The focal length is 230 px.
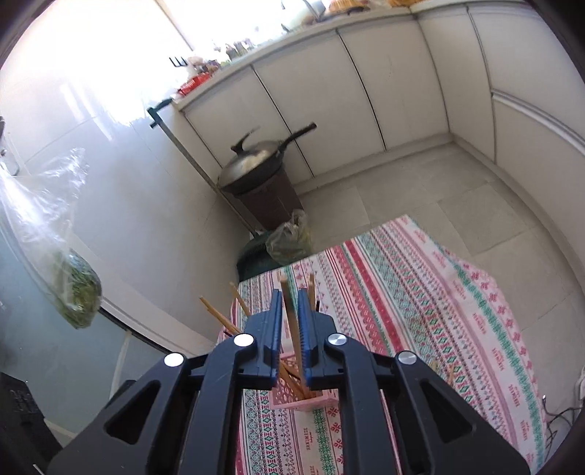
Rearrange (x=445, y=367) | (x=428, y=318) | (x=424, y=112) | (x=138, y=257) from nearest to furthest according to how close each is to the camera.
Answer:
(x=445, y=367), (x=428, y=318), (x=138, y=257), (x=424, y=112)

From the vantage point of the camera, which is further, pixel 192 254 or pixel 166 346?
pixel 192 254

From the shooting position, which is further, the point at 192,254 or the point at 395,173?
the point at 395,173

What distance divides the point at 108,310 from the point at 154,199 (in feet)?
1.47

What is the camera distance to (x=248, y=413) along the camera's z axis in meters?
0.32

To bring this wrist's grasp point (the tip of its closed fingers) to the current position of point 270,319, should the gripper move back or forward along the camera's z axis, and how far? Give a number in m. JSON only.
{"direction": "back", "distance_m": 0.031}

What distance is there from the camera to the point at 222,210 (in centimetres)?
101.4

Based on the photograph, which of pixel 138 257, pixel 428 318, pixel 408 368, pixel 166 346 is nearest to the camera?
pixel 408 368

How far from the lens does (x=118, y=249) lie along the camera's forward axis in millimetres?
468

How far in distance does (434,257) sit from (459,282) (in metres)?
0.07

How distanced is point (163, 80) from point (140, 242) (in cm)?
87.8

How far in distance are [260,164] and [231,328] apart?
647 millimetres

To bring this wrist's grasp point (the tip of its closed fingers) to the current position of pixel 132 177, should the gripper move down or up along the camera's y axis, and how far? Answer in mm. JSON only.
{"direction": "up", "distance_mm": 238}

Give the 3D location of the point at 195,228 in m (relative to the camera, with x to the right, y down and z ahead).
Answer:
(-0.354, -0.047, 0.805)

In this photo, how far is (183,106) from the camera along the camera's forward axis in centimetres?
85.3

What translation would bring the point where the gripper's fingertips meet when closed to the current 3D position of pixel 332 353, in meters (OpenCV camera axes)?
(0.016, 0.007, -0.050)

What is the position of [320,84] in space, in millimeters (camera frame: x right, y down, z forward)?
(138, -687, 807)

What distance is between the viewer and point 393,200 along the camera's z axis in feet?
2.94

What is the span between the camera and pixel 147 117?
663 mm

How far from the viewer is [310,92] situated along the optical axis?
83.7cm

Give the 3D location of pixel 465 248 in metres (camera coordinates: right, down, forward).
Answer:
(0.588, 0.023, 0.579)

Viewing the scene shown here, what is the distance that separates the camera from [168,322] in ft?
1.44

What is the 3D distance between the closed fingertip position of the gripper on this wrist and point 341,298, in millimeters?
297

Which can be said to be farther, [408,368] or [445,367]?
[445,367]

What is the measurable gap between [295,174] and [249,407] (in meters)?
1.05

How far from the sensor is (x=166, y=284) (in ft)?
1.97

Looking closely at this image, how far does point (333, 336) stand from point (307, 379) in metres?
0.02
